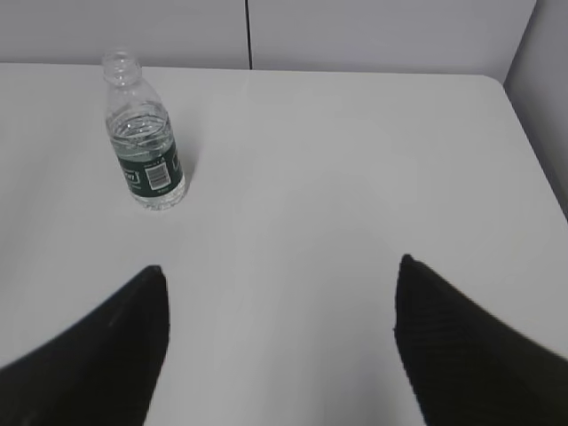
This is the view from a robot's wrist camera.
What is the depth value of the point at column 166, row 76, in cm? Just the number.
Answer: 66.0
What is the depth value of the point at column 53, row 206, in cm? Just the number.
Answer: 49.1
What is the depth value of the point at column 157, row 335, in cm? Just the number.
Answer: 10.9
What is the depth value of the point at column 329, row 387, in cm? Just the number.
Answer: 37.1
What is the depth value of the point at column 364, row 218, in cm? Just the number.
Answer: 49.0
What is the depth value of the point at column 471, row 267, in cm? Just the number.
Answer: 45.2
